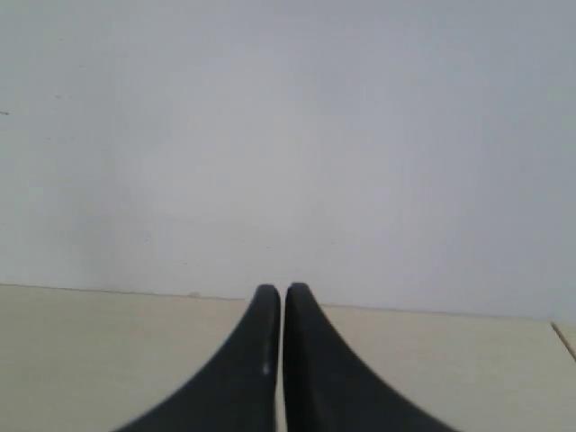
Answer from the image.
The spot at (511, 125) and the spot at (49, 327): which of them is farther from the lens? Reply in plain English.
Answer:
I think the spot at (49, 327).
Distance of the spot at (182, 51) from camera < 30 centimeters? Yes or no?
Answer:
no
Check whether the distance from the camera to the spot at (323, 85) exceeds 30 centimeters. Yes or no?
Answer:
yes
how far apart the spot at (511, 125) and the spot at (269, 121)
Answer in centimetres. Reply in plain English.
Answer:
Close to 32.5 centimeters.
What's the range from the camera to the spot at (269, 121) (centimetres)? Reply in plain English.
Answer:
The depth is 63.5 centimeters.
What depth would a depth sensor at the camera report for the spot at (261, 125) (centimetres)? Reply in plain English.
Answer:
Its depth is about 64.0 centimeters.
What's the depth of the spot at (494, 391) in this frame (centimetres)? Reply in plain English.
Answer:
It's 58.3 centimeters away.
